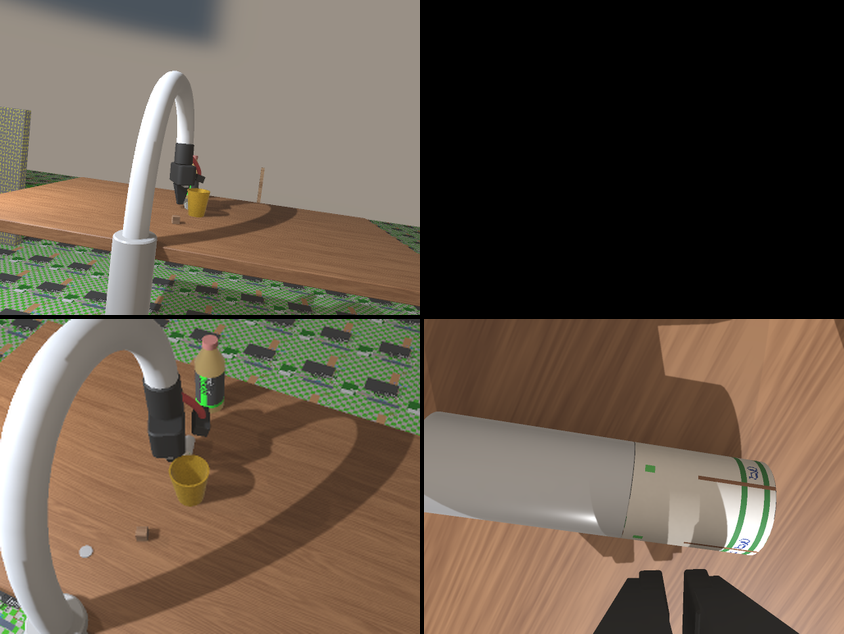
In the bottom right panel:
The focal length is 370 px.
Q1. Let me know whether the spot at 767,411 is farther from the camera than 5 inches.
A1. no

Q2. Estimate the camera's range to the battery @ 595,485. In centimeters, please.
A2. Roughly 6.9 centimeters from the viewpoint.

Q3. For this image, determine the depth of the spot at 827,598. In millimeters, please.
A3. The camera is 103 millimeters from the spot at 827,598.

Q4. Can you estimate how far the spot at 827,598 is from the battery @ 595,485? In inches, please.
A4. That's roughly 3.0 inches.

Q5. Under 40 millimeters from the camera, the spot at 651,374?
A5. no

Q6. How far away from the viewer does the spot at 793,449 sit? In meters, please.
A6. Somewhere near 0.090 meters.

